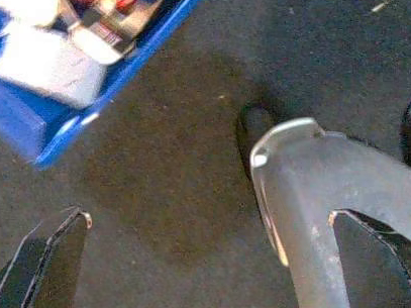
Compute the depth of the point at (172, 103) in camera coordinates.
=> The depth is 634 mm.
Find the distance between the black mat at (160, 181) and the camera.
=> Around 652 mm.
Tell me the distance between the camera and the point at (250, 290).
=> Roughly 681 mm.
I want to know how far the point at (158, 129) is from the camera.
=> About 640 mm from the camera.
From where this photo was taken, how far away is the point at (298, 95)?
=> Estimated at 624 mm.
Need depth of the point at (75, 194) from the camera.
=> About 663 mm from the camera.
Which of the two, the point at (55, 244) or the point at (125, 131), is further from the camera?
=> That would be the point at (125, 131).
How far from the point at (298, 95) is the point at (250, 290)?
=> Approximately 326 mm.
